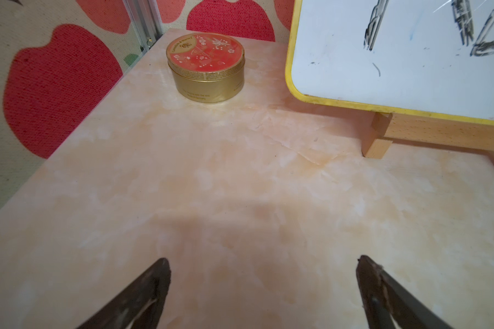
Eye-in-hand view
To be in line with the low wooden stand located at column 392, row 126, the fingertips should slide 11 cm right.
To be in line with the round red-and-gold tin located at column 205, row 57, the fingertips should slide 7 cm left.
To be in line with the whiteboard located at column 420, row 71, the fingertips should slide 14 cm right.
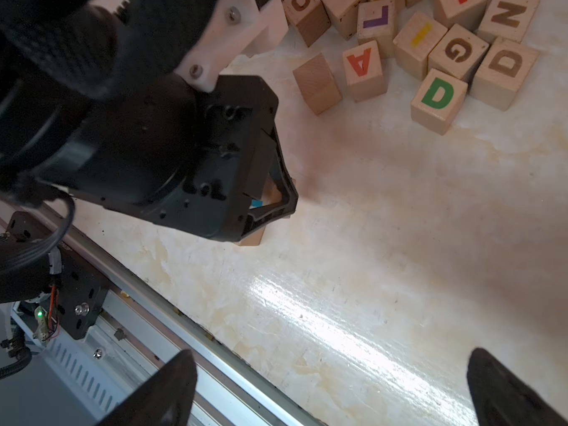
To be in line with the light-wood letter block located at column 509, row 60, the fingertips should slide 12 cm right.
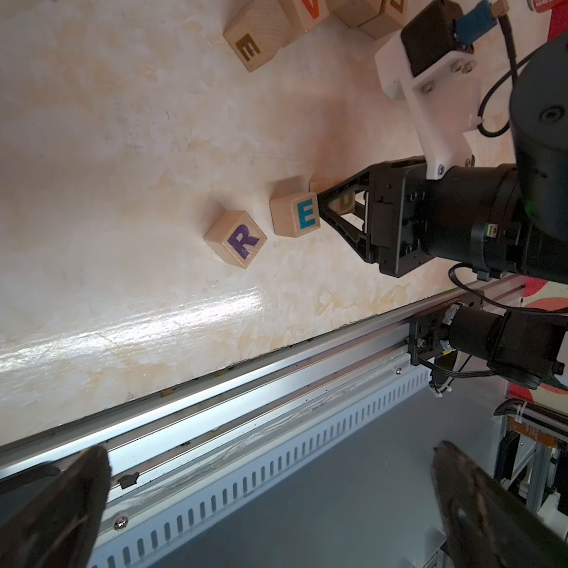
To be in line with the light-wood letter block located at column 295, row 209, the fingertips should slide 2 cm right.
